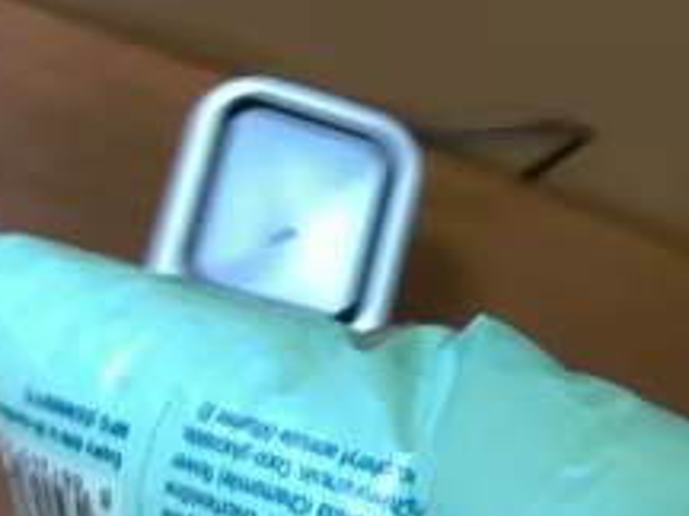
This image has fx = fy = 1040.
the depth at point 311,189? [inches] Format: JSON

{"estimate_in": 16.6}

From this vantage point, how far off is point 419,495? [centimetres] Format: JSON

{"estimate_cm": 8.3}

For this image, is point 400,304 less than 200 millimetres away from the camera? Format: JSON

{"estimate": false}

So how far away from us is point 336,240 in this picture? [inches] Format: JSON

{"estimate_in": 16.5}

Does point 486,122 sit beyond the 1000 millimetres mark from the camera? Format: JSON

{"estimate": false}

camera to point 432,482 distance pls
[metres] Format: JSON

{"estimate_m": 0.082}

